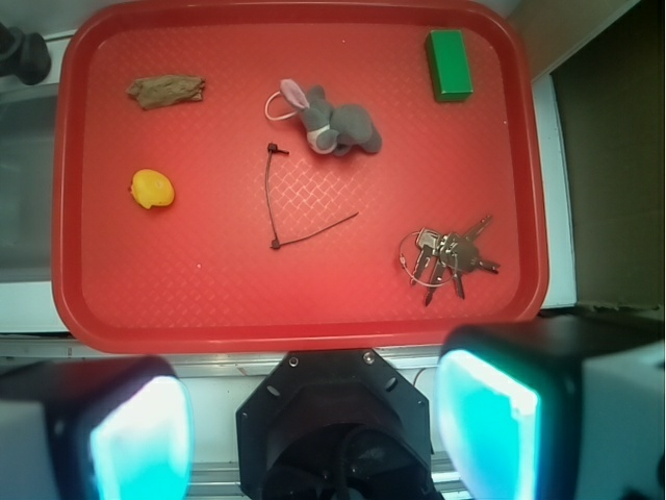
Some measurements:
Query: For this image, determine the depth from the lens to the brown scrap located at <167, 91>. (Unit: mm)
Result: I'd say 287 millimetres.
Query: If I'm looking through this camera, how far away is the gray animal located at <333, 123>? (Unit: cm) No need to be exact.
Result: 26 centimetres or so.
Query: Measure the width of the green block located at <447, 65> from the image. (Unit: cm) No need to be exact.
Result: That'd be about 4 centimetres.
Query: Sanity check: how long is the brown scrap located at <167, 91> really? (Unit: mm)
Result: around 68 millimetres
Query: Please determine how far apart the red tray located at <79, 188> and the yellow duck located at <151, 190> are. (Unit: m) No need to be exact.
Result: Roughly 0.07 metres.
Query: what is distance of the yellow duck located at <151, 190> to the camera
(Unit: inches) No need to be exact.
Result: Its depth is about 11 inches.
